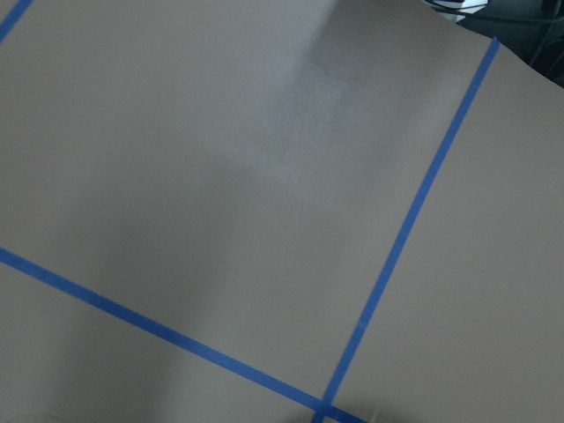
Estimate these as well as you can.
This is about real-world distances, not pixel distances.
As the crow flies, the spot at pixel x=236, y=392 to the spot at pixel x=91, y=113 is 26.1 centimeters.
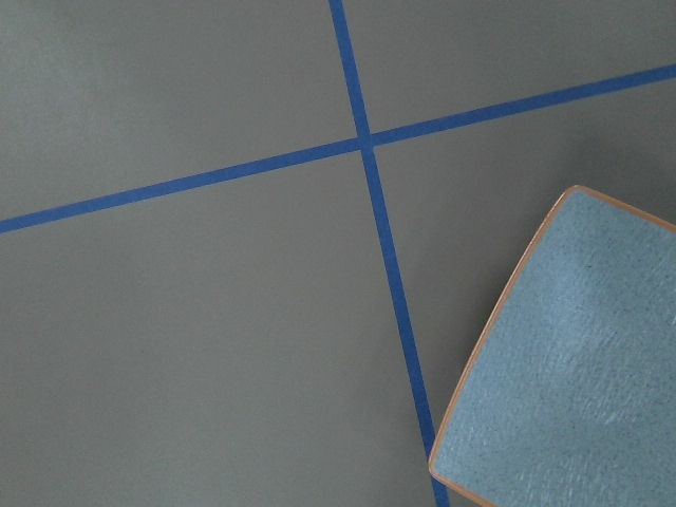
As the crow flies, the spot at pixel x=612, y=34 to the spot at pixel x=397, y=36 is 16.2 centimeters.
